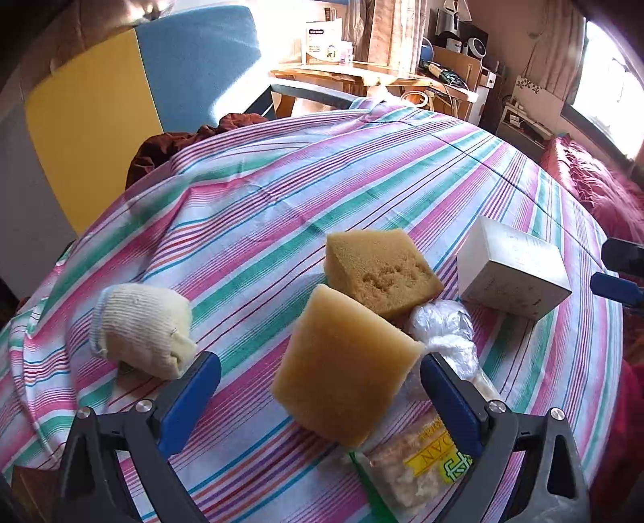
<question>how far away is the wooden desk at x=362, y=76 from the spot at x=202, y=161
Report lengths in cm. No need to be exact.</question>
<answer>Around 67 cm.</answer>
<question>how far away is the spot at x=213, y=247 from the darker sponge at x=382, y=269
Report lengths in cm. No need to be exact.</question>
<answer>Around 14 cm.</answer>
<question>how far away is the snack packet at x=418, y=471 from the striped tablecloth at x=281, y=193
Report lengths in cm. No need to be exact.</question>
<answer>Around 25 cm.</answer>
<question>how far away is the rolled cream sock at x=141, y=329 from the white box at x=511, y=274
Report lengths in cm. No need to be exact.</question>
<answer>Around 24 cm.</answer>
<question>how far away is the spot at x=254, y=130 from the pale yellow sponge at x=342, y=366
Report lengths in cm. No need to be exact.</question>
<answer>Around 31 cm.</answer>
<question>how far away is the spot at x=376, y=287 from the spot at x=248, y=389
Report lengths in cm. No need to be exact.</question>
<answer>Around 10 cm.</answer>
